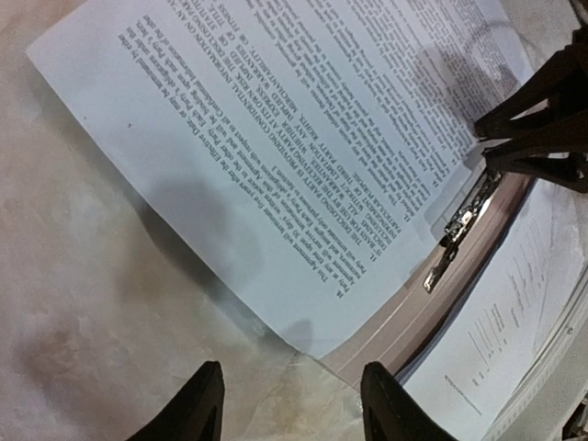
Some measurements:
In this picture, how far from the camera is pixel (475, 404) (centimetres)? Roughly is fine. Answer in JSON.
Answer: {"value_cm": 24}
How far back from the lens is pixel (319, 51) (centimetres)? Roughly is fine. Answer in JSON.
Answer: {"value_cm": 15}
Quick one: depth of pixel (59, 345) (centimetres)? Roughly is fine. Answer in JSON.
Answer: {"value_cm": 12}
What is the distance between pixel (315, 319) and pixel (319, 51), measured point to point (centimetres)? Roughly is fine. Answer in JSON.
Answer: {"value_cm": 14}
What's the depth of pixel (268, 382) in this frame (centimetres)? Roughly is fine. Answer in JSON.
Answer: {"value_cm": 16}
